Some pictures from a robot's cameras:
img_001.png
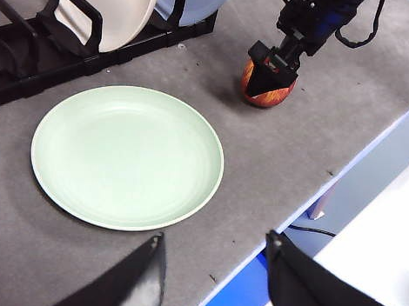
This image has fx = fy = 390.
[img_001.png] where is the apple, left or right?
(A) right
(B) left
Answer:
A
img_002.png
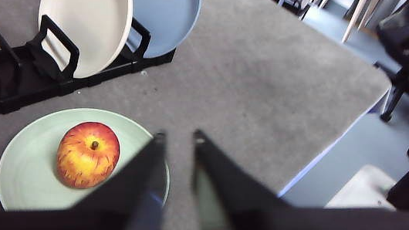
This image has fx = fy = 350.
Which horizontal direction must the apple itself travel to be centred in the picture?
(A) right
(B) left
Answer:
A
